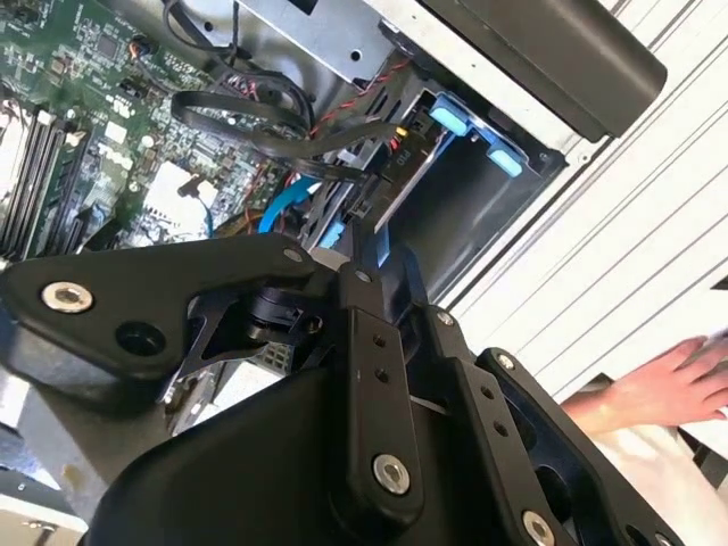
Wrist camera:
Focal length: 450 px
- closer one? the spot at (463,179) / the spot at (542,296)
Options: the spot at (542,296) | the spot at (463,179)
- the spot at (463,179)
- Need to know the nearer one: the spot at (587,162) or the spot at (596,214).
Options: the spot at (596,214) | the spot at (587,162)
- the spot at (587,162)
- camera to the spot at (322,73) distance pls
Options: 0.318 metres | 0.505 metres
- 0.318 metres
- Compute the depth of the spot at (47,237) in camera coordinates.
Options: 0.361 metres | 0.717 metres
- 0.361 metres
